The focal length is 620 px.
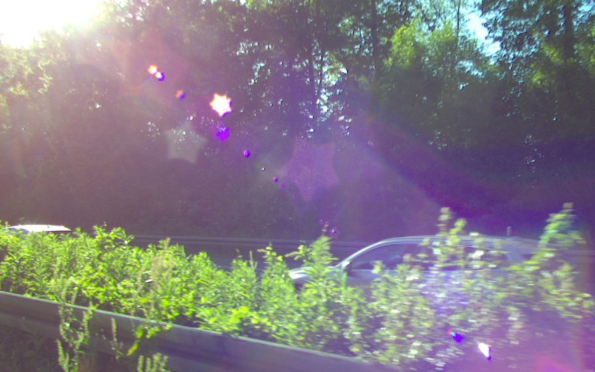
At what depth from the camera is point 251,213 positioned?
27610 millimetres

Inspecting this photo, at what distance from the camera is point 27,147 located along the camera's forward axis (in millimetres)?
46852

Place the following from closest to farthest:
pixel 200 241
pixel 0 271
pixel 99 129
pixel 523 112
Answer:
pixel 0 271 < pixel 523 112 < pixel 200 241 < pixel 99 129

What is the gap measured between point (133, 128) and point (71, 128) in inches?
146

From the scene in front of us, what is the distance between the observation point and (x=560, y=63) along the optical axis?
1856 centimetres

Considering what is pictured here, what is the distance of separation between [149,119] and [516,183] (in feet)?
69.7

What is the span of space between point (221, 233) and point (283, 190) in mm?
4292

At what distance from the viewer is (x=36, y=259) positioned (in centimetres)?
698

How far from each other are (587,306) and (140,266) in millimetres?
4832

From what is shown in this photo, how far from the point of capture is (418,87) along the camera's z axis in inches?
831

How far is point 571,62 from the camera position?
1792 cm

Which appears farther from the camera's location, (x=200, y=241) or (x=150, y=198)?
(x=150, y=198)

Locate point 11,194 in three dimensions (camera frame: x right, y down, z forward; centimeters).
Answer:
(-2093, 62, 4505)

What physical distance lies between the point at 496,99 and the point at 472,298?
19.4 meters

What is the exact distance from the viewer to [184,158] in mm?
34230

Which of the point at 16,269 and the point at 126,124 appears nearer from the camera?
the point at 16,269

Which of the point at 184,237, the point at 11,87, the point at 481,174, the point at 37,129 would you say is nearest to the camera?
the point at 481,174

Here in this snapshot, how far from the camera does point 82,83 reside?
36090 millimetres

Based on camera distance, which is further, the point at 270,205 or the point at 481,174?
the point at 270,205

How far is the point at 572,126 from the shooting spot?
17.7 metres

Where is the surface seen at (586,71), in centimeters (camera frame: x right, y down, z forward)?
(844, -325, 1796)

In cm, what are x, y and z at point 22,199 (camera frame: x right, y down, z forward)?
(-1950, 95, 4369)

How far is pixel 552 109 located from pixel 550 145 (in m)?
1.15
